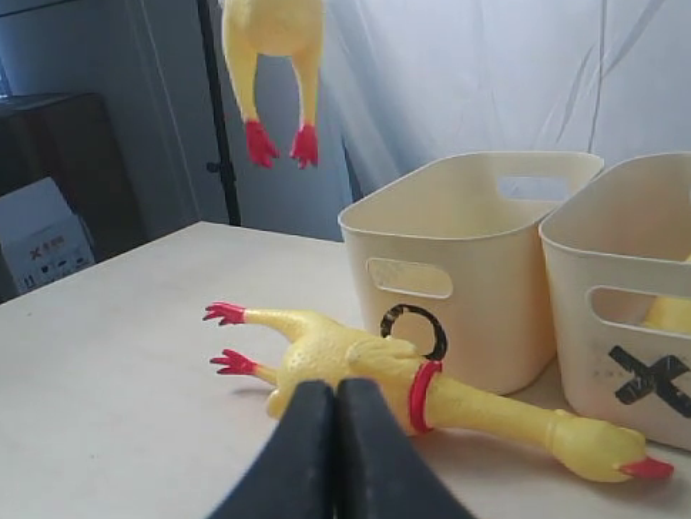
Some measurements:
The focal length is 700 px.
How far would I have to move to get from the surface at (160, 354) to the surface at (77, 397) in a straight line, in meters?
Straight line: 0.091 metres.
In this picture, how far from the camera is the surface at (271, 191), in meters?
The surface at (271, 191) sits about 1.568 metres away.
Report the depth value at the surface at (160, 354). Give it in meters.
The depth is 0.732 metres.
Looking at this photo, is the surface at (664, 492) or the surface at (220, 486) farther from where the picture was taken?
The surface at (220, 486) is the farther one.
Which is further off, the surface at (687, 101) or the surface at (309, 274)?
My answer is the surface at (309, 274).
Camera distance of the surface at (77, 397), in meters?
Looks like 0.677 metres.
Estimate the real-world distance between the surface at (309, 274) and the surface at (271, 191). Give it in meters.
Somewhere around 0.728 metres.
